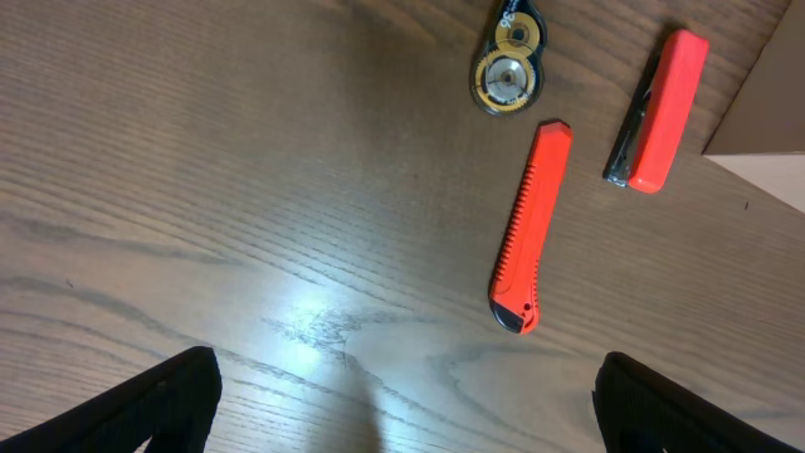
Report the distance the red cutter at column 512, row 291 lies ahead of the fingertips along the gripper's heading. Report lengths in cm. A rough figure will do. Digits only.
16
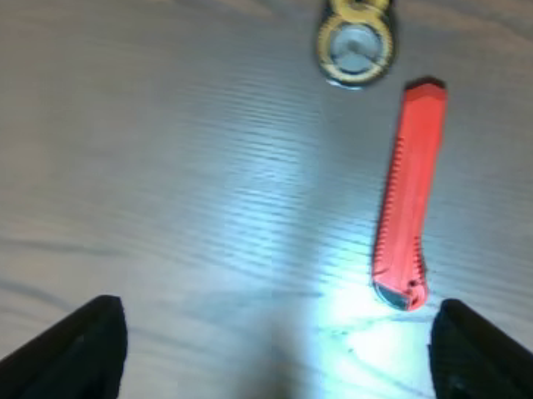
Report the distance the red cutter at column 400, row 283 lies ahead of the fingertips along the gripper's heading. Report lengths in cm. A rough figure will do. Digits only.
17
